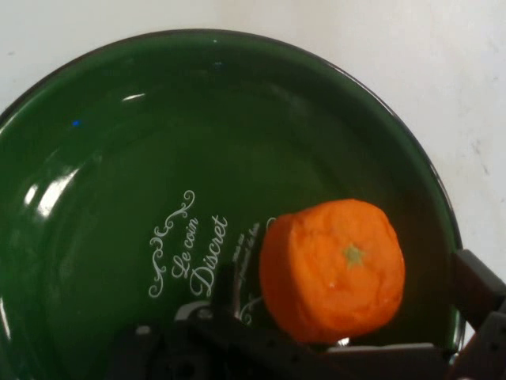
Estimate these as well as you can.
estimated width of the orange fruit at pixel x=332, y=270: 6.5 centimetres.
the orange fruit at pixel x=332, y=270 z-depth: 18.9 centimetres.
